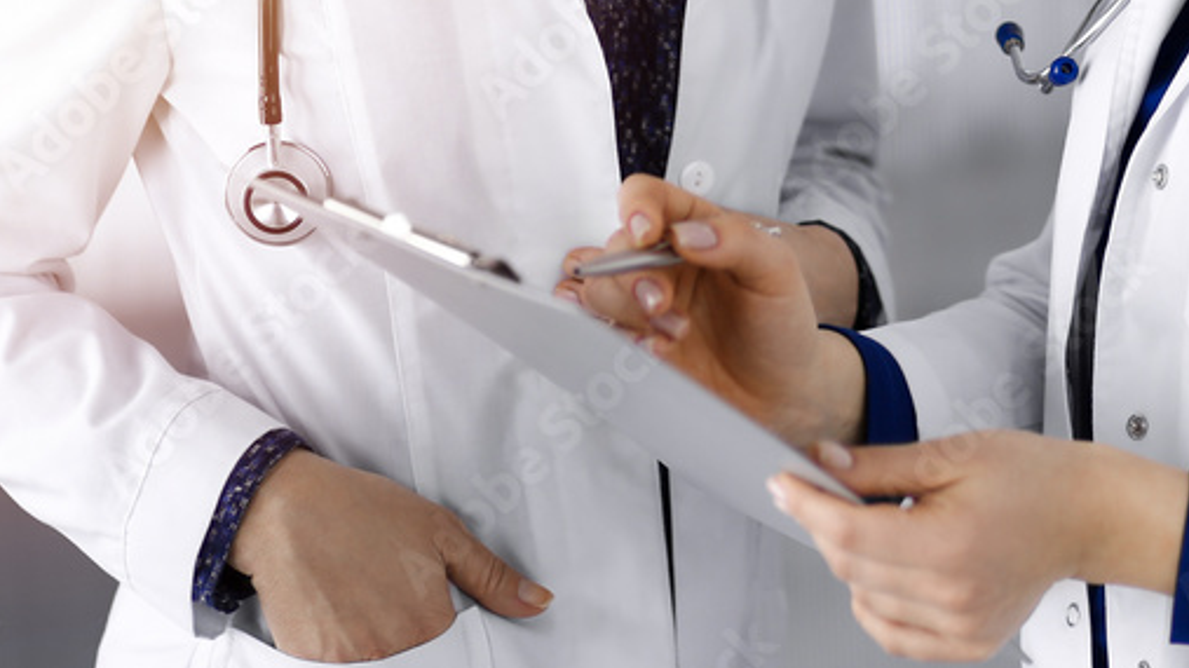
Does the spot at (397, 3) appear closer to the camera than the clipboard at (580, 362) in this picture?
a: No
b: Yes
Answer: a
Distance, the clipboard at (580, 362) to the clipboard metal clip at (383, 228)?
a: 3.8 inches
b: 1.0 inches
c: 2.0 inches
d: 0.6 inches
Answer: a
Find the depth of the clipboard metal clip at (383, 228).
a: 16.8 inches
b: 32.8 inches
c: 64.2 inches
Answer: b
